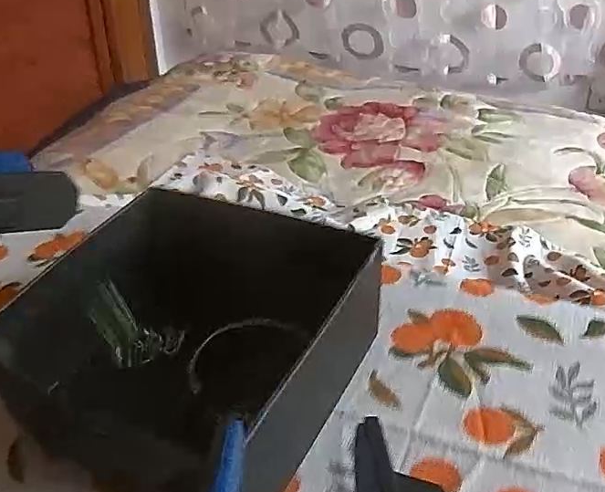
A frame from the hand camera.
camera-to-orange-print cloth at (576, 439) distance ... 0.7 ft
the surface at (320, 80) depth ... 4.4 ft
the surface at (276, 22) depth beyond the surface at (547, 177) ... 3.7 ft
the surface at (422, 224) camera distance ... 2.7 ft
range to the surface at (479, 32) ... 6.0 ft
